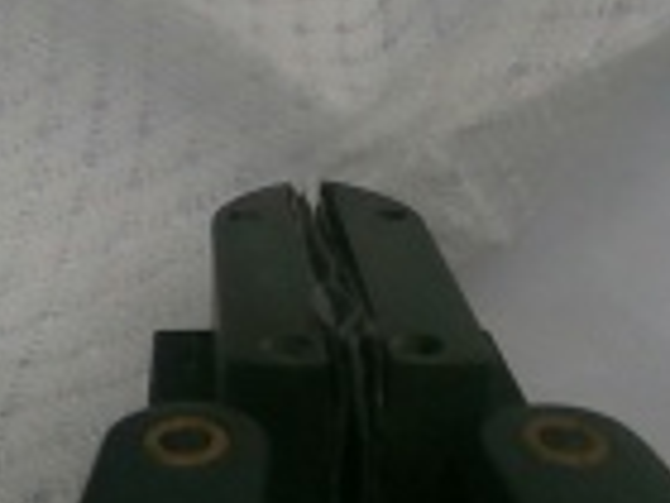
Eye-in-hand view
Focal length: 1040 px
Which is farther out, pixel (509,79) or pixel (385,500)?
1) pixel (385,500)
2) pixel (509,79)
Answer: 2) pixel (509,79)
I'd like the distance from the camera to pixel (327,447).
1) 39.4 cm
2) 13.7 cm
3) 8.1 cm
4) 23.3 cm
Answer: 3) 8.1 cm
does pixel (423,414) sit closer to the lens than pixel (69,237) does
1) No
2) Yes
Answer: 2) Yes
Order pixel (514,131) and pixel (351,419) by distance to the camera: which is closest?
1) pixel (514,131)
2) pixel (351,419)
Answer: 2) pixel (351,419)
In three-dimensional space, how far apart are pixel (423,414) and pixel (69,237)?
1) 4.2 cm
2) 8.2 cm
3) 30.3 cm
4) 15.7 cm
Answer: 2) 8.2 cm
